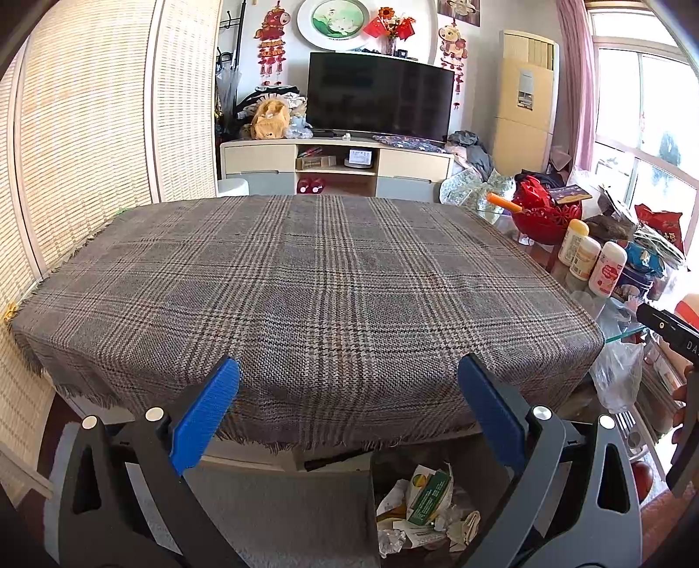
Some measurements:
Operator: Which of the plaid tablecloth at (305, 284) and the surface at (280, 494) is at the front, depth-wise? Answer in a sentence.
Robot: In the depth comparison of the plaid tablecloth at (305, 284) and the surface at (280, 494), the closer one is the plaid tablecloth at (305, 284).
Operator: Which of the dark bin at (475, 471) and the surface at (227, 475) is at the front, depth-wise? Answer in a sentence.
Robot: In the depth comparison of the dark bin at (475, 471) and the surface at (227, 475), the closer one is the dark bin at (475, 471).
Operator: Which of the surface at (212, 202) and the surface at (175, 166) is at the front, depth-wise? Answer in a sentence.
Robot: In the depth comparison of the surface at (212, 202) and the surface at (175, 166), the closer one is the surface at (212, 202).
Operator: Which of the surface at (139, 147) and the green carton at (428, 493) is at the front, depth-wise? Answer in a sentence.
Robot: In the depth comparison of the surface at (139, 147) and the green carton at (428, 493), the closer one is the green carton at (428, 493).
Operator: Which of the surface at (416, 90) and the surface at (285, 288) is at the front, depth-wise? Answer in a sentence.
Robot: In the depth comparison of the surface at (416, 90) and the surface at (285, 288), the closer one is the surface at (285, 288).
